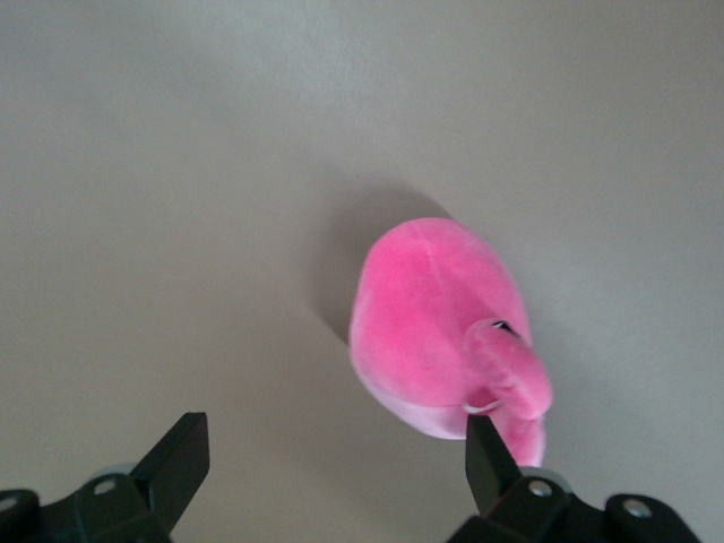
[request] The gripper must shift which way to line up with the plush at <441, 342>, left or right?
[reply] right
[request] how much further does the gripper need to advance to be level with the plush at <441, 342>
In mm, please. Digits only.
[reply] 119
